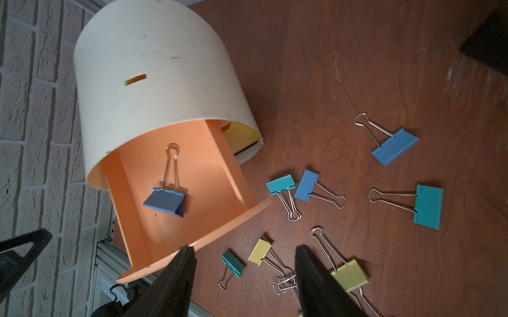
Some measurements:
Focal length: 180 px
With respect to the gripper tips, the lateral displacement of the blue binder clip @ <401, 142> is 8.8 in right.
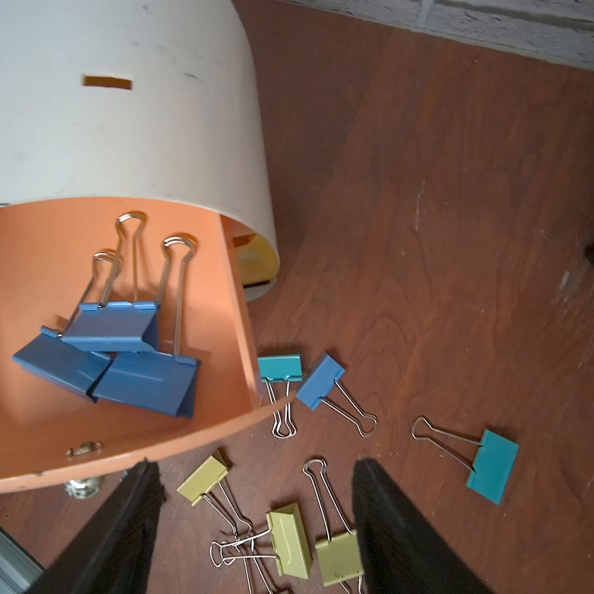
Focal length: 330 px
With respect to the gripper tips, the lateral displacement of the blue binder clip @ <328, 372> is 2.6 in right.
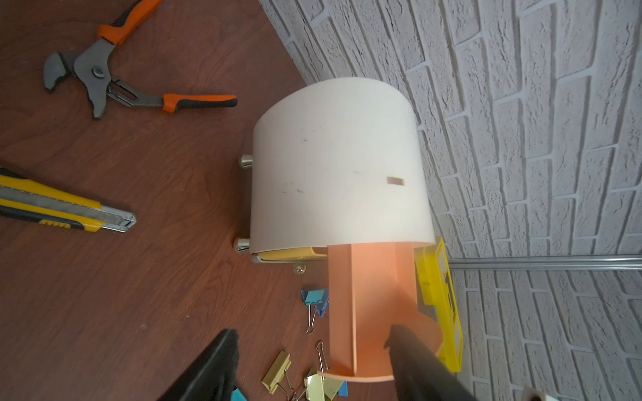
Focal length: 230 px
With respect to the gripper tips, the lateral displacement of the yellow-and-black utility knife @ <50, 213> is 9.0 in left.
